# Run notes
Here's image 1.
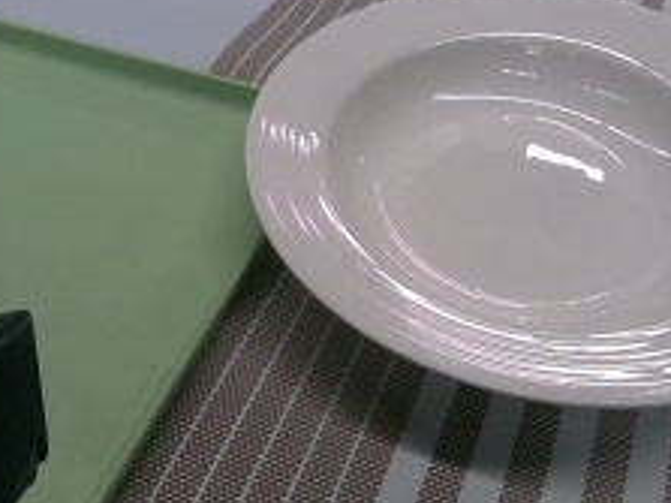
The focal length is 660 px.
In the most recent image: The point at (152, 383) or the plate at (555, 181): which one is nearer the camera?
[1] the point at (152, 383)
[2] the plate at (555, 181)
[1]
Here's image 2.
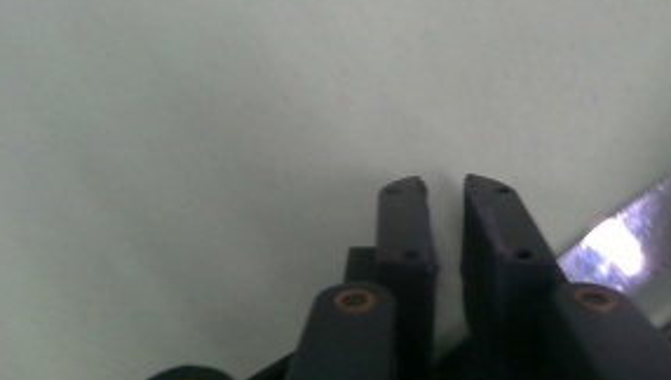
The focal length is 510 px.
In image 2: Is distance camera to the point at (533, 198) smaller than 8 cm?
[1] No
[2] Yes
[1]
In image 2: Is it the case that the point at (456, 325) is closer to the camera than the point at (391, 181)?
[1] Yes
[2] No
[1]
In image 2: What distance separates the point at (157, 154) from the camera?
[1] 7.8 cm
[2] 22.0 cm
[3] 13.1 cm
[3]
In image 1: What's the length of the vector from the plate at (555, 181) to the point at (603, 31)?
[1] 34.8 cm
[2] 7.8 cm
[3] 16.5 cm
[2]
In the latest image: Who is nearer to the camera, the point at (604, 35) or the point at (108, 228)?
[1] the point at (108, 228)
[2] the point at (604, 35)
[2]
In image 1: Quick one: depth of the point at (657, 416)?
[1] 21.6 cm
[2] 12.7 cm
[1]
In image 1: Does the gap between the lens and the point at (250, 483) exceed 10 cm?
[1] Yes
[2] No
[1]
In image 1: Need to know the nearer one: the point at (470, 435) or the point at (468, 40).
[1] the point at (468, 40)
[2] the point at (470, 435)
[2]
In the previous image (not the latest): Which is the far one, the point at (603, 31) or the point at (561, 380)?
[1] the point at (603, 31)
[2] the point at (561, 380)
[1]
